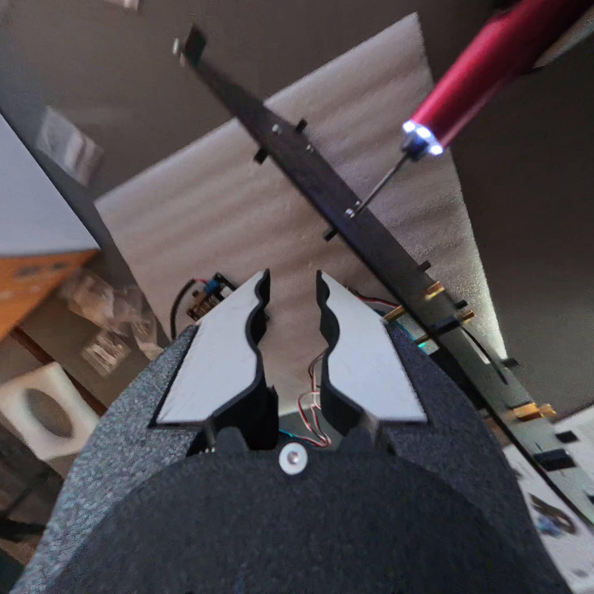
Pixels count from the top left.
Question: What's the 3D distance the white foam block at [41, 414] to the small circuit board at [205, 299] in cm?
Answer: Approximately 32.6 centimeters

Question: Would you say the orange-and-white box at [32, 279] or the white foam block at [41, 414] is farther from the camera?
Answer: The white foam block

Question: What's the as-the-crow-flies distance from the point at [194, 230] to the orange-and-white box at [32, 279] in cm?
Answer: Approximately 15.7 centimeters

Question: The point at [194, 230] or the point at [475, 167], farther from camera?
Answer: The point at [194, 230]

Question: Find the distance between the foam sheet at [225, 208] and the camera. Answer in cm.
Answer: Approximately 23.0 centimeters

